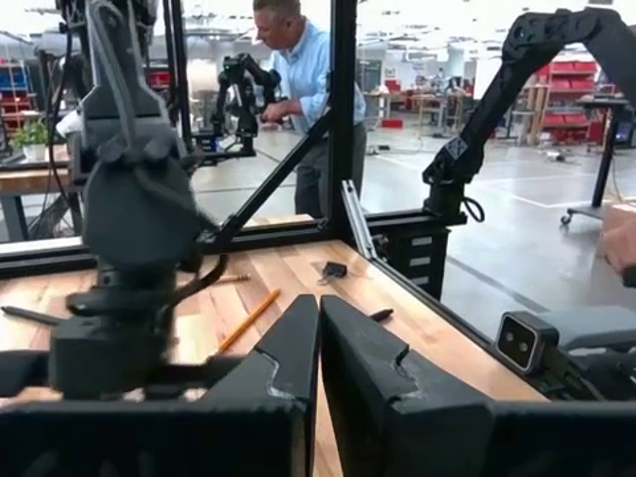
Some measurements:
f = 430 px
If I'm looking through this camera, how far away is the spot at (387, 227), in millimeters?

846 mm

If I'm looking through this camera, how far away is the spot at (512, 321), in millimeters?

436 mm

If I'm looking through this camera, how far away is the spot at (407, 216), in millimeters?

889 mm

